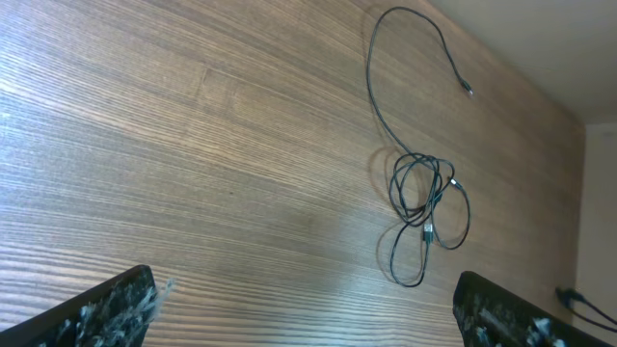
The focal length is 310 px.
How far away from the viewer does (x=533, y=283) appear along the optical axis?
673 mm

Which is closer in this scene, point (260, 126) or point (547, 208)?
point (260, 126)

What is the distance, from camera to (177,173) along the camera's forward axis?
33.5cm

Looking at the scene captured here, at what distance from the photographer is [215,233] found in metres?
0.351

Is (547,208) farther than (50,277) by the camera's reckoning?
Yes

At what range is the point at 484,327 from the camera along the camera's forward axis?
8.1 cm

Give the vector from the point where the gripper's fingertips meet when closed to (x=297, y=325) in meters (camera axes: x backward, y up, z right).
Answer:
(-0.300, -0.158, -0.014)

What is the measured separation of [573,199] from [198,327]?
0.911 metres

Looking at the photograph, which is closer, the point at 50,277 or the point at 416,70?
the point at 50,277

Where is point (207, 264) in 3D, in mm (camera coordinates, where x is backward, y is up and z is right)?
(-345, -100, -112)

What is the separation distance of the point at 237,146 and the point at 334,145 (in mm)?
136

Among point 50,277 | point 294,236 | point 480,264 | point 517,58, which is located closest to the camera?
point 50,277

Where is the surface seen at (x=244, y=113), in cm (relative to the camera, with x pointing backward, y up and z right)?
(-37.5, 7.3, -7.8)

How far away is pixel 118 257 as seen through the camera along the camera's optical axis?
30.5cm

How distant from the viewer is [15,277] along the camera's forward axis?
0.268 m

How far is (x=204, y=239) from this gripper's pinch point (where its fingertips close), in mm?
278

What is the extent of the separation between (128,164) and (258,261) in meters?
0.178

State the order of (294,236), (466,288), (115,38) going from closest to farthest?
(466,288), (115,38), (294,236)

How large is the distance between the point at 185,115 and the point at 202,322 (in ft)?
0.748

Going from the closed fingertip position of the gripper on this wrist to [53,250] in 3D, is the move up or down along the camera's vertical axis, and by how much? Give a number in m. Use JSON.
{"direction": "down", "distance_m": 0.035}

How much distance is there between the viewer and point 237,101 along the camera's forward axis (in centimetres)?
37.1

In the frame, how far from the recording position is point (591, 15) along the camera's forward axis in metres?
0.518

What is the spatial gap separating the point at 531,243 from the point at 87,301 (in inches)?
32.26

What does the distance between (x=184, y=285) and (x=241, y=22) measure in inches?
12.25

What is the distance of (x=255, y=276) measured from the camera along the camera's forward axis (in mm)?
372

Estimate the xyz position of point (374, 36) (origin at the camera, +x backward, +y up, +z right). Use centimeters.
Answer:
(-47.9, 21.3, 10.1)

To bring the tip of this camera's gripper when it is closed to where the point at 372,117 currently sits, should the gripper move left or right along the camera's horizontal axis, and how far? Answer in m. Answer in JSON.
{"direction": "right", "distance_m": 0.097}
